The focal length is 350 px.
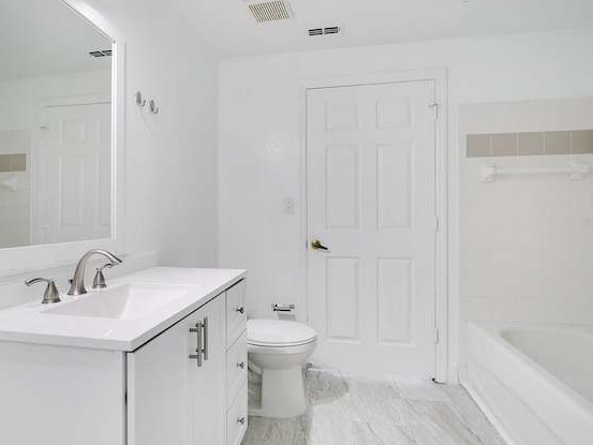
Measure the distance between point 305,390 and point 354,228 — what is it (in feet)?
3.59

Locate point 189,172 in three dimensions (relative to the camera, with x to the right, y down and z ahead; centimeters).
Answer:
(-66, -31, 212)

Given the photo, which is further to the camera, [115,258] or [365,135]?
[365,135]

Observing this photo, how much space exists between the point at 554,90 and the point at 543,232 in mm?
888

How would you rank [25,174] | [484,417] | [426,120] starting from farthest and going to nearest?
[426,120] > [484,417] > [25,174]

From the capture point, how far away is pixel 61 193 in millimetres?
1178

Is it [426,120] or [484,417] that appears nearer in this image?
[484,417]

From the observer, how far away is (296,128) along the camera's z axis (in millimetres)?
2511

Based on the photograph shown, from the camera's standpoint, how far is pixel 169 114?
188 cm

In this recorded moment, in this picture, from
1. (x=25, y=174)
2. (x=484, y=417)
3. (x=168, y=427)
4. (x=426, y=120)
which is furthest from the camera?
(x=426, y=120)

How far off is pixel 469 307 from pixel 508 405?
0.66m

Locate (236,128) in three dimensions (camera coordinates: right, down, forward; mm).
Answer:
(-449, -701, 2590)

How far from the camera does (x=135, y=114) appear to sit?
1566 mm

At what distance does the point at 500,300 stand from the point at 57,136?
2524mm

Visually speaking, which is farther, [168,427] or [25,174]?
[25,174]

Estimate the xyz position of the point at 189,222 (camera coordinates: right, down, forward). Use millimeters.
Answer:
(-656, 0, 2113)

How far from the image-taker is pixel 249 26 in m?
2.15

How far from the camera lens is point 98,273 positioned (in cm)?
118

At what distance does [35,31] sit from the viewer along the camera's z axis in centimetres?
108

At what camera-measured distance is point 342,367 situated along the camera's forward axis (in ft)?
8.07

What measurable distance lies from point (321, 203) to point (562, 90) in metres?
1.65

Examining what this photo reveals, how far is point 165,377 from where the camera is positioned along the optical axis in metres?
0.84

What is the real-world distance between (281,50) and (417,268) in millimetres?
1778
